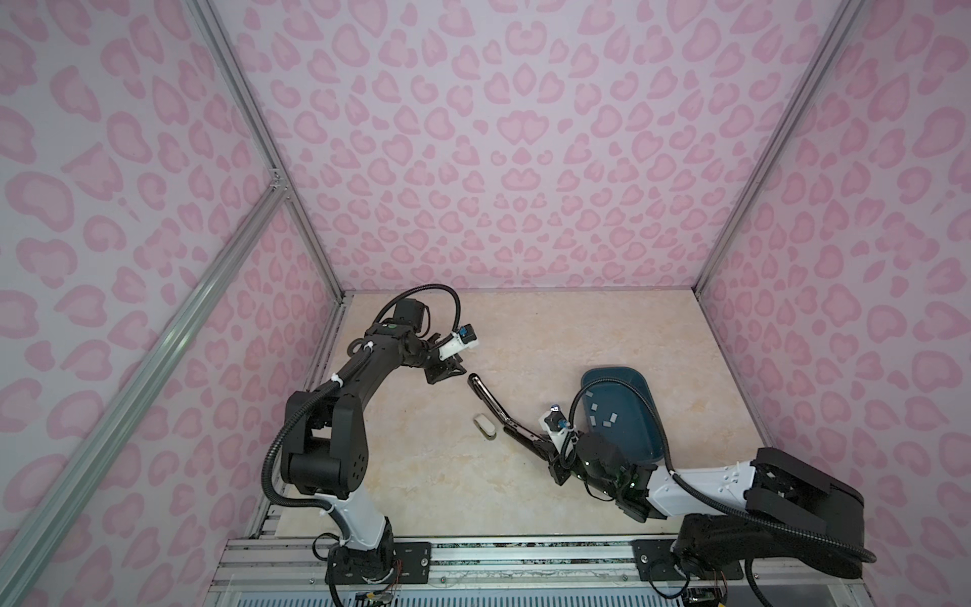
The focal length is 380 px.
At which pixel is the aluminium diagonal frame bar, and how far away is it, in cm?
(250, 227), 81.5 cm
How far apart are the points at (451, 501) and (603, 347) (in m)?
0.58
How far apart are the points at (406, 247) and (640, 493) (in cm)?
89.3
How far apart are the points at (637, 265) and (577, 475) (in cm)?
73.2
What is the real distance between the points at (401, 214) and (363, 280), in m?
0.30
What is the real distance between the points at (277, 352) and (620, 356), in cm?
91.5
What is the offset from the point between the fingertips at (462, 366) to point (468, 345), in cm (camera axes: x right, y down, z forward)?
2.1, -5.7, -9.3
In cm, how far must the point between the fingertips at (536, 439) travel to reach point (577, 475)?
13.7
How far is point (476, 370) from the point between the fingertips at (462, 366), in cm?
14.5
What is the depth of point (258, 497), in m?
0.88
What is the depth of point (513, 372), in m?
1.04
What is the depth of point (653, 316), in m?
1.18
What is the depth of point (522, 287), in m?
1.26
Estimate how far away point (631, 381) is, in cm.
95.5
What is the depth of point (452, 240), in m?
1.12
